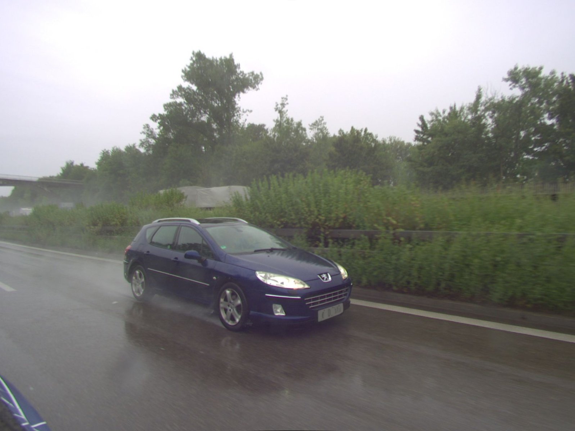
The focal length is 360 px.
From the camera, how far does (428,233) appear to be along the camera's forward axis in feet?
22.1

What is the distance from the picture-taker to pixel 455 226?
22.1 ft

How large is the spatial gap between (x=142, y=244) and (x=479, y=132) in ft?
89.2

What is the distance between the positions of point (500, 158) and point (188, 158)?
44809mm

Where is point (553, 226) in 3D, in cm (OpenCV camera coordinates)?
(405, 16, 538)

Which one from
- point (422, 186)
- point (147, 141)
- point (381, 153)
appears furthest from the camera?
point (147, 141)

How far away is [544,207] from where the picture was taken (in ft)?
20.5

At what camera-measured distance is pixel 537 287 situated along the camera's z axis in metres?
5.19

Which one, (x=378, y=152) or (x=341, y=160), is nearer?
(x=341, y=160)

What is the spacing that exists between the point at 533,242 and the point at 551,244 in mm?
271

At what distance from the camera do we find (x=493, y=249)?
5.69m

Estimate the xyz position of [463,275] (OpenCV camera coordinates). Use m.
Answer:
(2.95, 0.97, 5.95)

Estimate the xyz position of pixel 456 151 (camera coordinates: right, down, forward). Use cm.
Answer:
(1248, -460, 2624)

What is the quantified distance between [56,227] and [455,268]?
74.1ft

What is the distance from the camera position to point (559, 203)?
6.38 metres

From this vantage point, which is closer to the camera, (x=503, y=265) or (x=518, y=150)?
(x=503, y=265)

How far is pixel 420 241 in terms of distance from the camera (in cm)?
689

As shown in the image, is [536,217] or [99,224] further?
[99,224]

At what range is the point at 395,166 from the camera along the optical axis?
32598 millimetres

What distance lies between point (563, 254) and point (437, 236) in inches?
73.0

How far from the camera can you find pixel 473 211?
265 inches

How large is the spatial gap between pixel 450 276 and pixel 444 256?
34cm

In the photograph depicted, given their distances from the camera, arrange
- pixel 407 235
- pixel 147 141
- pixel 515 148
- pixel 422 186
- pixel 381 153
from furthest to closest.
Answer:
pixel 147 141
pixel 381 153
pixel 515 148
pixel 422 186
pixel 407 235
